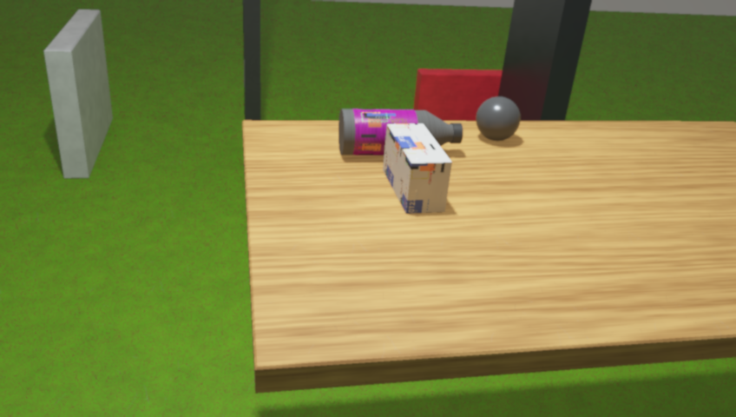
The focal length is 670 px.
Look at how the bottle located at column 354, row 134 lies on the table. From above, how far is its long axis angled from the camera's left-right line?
9 degrees
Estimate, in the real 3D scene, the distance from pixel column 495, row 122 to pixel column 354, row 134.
225 mm
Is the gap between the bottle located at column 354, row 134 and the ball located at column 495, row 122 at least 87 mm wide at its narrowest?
No
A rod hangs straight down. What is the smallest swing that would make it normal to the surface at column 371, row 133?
70 degrees
